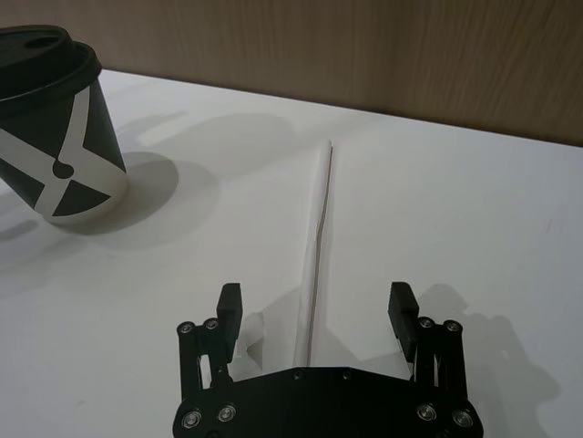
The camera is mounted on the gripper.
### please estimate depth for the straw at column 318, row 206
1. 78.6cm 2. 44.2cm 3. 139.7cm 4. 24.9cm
4

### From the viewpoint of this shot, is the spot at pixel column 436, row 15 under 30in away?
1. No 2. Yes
2

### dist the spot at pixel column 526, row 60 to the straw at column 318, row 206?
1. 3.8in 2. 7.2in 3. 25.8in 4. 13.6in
2

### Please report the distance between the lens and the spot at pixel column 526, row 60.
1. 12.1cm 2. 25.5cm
2

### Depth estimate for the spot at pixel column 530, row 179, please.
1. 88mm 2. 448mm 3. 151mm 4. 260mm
4

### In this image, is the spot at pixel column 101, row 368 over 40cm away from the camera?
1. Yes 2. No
2

